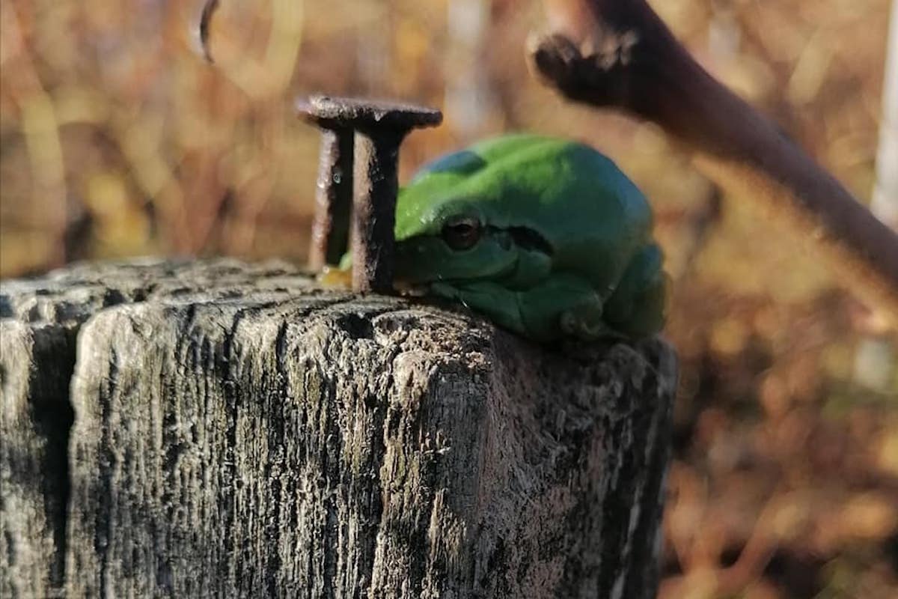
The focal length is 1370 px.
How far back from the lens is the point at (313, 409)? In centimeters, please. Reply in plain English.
Relative to the camera, the point at (313, 409) sits at a depth of 15 centimetres.
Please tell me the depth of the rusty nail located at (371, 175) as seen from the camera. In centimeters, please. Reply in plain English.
Measured from the camera, the rusty nail located at (371, 175) is 16 centimetres away.
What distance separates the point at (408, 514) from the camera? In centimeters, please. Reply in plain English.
The distance from the camera to the point at (408, 514) is 15 centimetres.
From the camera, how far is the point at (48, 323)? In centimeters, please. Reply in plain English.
The depth of the point at (48, 323) is 16 centimetres.
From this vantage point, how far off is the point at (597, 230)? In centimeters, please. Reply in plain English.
From the lens, the point at (597, 230) is about 18 centimetres away.
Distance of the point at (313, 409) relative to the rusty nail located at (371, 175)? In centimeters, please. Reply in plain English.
A string stretched from the rusty nail located at (371, 175) to the point at (313, 409) would measure 3 centimetres.
